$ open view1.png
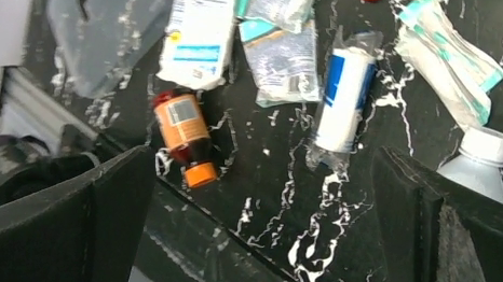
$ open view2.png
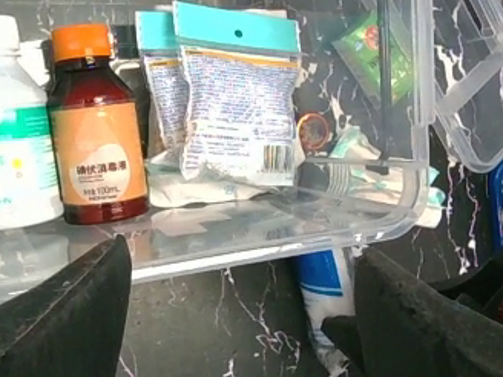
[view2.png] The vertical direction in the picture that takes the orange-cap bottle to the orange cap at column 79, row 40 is up.
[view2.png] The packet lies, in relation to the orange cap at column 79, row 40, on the right side of it in the image.
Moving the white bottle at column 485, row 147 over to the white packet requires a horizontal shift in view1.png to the left.
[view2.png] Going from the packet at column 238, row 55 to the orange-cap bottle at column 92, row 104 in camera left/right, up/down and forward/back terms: 7.0 cm to the left, 3.1 cm down and 3.6 cm back.
